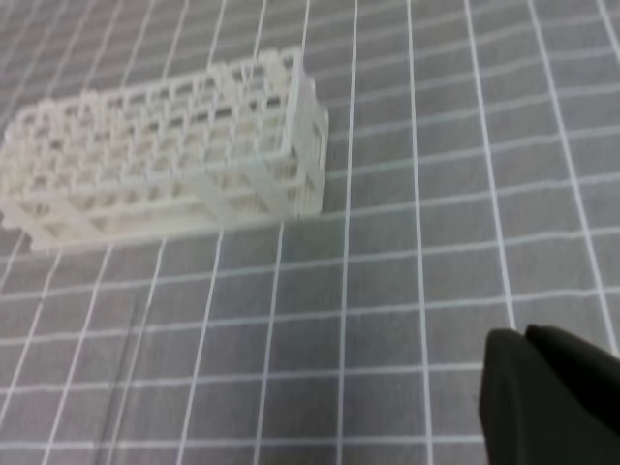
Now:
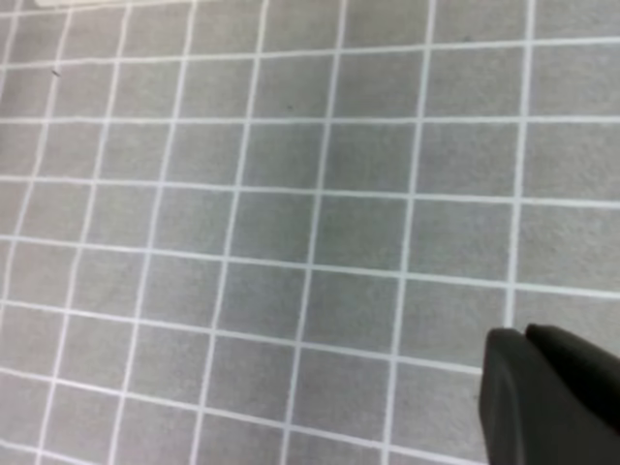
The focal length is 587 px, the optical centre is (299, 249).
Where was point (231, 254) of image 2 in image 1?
[187, 440]
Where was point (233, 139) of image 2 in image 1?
[191, 341]
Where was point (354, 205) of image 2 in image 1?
[294, 386]
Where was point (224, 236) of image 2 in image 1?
[181, 425]
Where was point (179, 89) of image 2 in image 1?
[147, 305]
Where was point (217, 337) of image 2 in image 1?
out of view
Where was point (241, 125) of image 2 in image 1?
[198, 329]
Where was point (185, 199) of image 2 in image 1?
[147, 395]
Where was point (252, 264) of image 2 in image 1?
[206, 448]
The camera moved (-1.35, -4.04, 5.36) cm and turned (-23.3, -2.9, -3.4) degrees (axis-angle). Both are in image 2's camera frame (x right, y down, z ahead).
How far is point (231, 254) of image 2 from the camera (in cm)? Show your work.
In image 1: (187, 440)
Lens distortion: small
With the camera's turn undone = (187, 440) rotated by (23.3, 2.9, 3.4) degrees = (218, 189)
Parallax in y = 189 - 254 = -65 px
Pixels from centre = 189 - 249 = -60 px
Depth = (focal length * move down - pixels from centre * move ahead) / parallax = (587 * (-4.04) - (-60) * 5.36) / (-65) = (-2371.48 - (-321.6)) / (-65) = -2049.88 / (-65) = 31.5 cm
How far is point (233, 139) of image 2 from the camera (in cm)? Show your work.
In image 1: (191, 341)
Lens distortion: small
With the camera's turn undone = (191, 341) rotated by (23.3, 2.9, 3.4) degrees = (222, 93)
Parallax in y = 93 - 139 = -46 px
Pixels from centre = 93 - 249 = -156 px
Depth = (focal length * move down - pixels from centre * move ahead) / parallax = (587 * (-4.04) - (-156) * 5.36) / (-46) = (-2371.48 - (-836.16)) / (-46) = -1535.32 / (-46) = 33.4 cm
